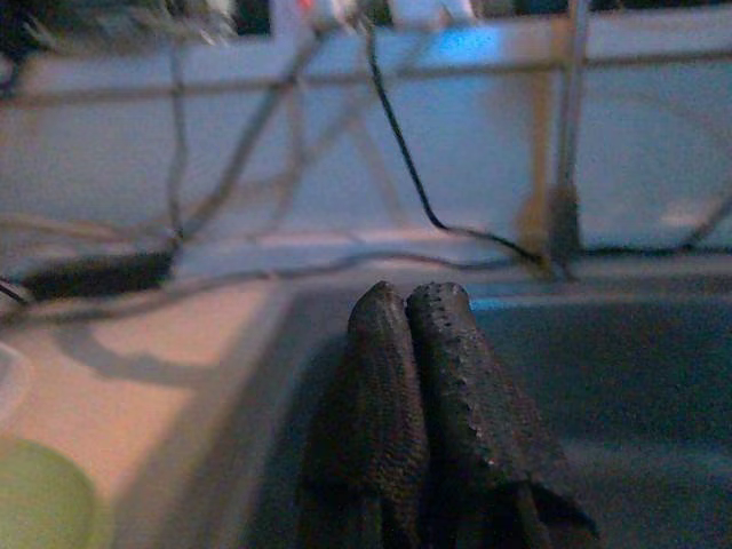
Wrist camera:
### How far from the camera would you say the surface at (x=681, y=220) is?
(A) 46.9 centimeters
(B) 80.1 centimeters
A

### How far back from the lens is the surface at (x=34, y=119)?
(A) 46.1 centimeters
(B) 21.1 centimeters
A

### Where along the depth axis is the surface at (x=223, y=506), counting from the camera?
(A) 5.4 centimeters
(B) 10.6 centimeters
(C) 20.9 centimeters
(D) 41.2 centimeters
C

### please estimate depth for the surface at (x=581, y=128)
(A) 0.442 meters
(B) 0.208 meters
A

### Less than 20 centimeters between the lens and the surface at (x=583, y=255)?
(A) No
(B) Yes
A

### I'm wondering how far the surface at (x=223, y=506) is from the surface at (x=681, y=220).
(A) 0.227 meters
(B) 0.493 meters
B

